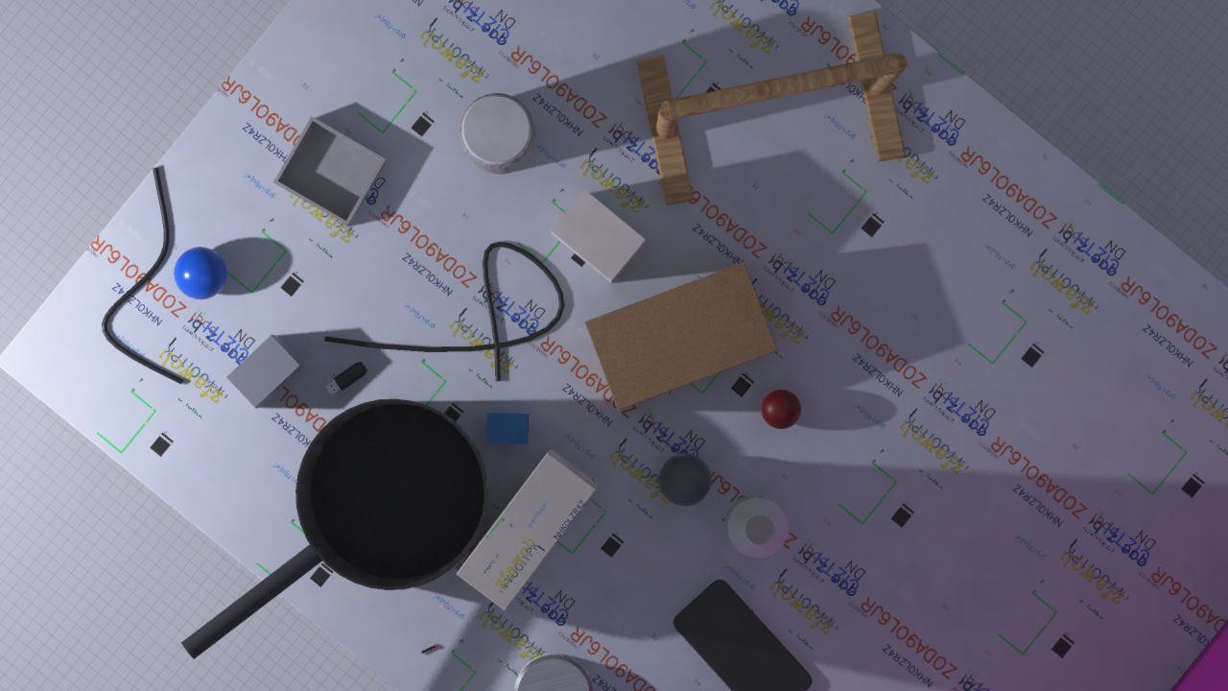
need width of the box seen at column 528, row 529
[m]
approximately 0.06 metres
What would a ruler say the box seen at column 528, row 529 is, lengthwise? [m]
approximately 0.16 metres
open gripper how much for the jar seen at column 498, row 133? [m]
approximately 0.08 metres
